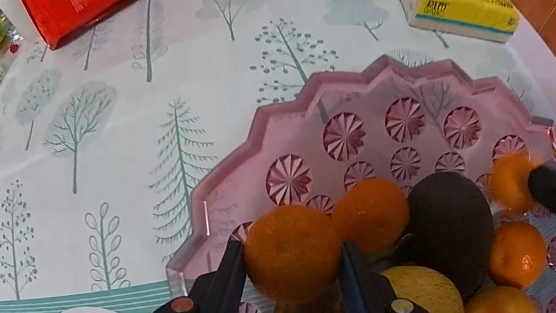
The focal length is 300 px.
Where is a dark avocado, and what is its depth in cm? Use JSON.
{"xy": [451, 220], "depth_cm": 14.0}
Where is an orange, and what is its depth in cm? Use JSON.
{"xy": [292, 252], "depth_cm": 10.4}
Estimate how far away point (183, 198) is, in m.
0.208
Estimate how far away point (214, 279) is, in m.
0.093
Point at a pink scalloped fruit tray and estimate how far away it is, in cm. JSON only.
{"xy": [290, 119], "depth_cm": 15.5}
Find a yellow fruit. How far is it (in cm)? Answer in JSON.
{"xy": [422, 290], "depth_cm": 11.8}
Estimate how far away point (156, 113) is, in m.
0.237
